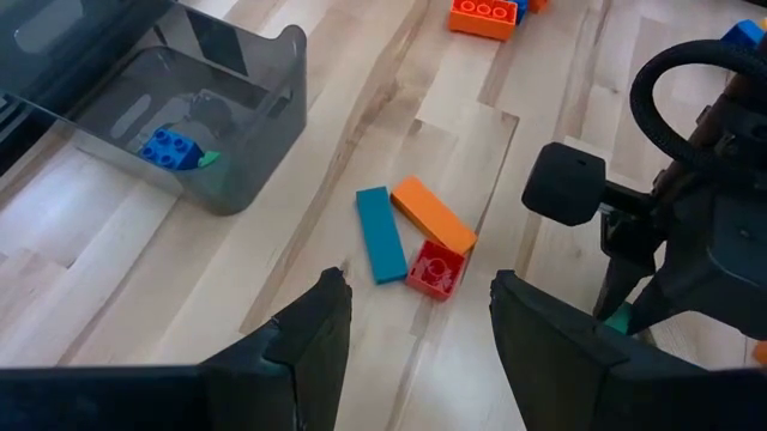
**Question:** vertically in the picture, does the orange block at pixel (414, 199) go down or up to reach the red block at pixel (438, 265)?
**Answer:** down

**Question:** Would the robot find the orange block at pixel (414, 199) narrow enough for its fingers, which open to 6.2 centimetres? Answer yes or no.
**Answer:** yes

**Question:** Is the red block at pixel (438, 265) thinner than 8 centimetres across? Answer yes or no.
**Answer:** yes

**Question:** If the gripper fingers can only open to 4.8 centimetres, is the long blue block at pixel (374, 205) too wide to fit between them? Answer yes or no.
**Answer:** no

